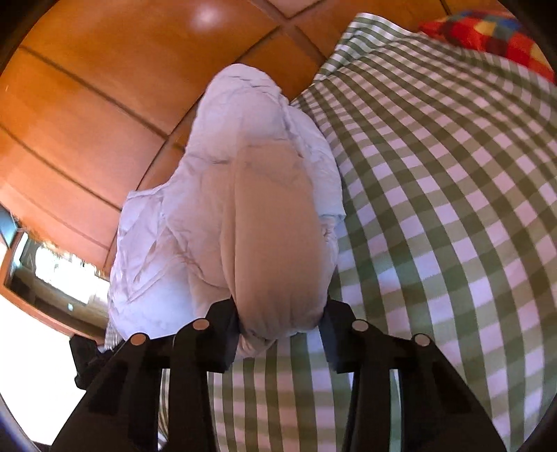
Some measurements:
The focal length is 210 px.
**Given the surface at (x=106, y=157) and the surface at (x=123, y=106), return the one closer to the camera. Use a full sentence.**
Comparing the surface at (x=106, y=157) with the surface at (x=123, y=106), the nearer to the camera is the surface at (x=123, y=106).

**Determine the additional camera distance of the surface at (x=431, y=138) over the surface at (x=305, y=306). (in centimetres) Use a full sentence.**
The distance from the camera to the surface at (x=431, y=138) exceeds that to the surface at (x=305, y=306) by 4.1 cm.

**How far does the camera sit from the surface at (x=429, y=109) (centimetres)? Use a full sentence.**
Measured from the camera, the surface at (x=429, y=109) is 14.5 cm away.

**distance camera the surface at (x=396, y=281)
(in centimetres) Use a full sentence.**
Along the camera's viewing axis, the surface at (x=396, y=281) is 12.5 cm out.

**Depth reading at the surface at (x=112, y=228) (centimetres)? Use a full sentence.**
The camera's distance to the surface at (x=112, y=228) comes out to 71.1 cm.

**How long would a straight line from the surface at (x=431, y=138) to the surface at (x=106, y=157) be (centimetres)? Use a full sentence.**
The distance separating the surface at (x=431, y=138) and the surface at (x=106, y=157) is roughly 73.4 cm.

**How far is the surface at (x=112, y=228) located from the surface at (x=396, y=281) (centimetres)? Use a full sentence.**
As the crow flies, the surface at (x=112, y=228) to the surface at (x=396, y=281) is 97.1 cm.

